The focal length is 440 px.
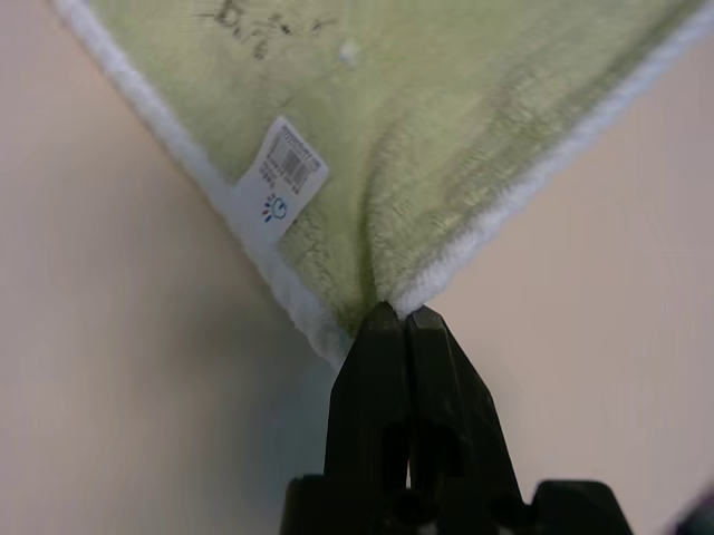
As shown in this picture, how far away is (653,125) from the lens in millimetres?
182

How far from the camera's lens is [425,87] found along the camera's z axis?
0.461 feet

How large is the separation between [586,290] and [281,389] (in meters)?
0.126

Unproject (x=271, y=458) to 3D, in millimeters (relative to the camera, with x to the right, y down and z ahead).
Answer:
(-30, 66, 158)

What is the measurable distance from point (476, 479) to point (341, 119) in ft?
0.360

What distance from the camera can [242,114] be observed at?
13.9 centimetres

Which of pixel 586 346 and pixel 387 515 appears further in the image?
pixel 586 346

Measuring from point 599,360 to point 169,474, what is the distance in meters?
0.168

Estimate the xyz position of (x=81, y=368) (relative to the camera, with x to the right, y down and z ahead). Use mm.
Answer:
(-96, 33, 153)

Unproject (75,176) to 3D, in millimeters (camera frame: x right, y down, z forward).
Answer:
(-100, -35, 156)

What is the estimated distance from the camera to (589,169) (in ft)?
0.587

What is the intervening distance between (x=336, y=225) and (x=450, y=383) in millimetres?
65

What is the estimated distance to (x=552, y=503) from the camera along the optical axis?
0.198 ft

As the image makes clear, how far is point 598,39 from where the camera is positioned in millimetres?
148

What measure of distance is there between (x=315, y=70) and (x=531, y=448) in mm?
159

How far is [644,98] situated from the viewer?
18.2 centimetres

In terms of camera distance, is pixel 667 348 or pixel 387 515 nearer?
pixel 387 515

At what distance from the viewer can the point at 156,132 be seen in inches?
6.24

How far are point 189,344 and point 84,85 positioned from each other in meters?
0.101

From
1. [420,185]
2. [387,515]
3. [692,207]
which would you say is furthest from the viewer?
[692,207]

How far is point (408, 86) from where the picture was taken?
5.54 inches

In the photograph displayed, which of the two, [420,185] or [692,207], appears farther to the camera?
[692,207]

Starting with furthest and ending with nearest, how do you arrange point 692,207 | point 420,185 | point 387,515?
1. point 692,207
2. point 420,185
3. point 387,515
